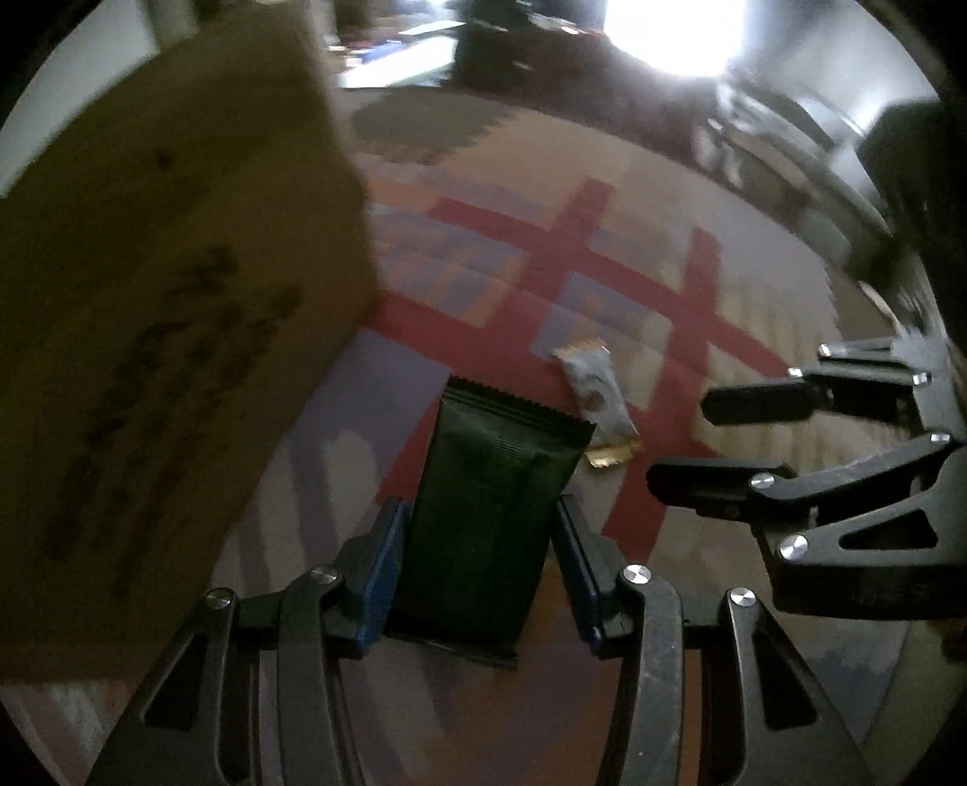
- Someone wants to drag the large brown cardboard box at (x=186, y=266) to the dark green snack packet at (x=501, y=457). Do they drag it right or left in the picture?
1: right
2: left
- 1
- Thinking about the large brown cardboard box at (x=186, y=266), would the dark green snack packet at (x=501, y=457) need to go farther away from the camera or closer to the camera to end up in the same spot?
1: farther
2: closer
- 2
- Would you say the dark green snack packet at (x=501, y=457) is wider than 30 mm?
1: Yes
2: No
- 1
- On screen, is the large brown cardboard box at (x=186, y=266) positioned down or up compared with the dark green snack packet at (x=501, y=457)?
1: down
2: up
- 2
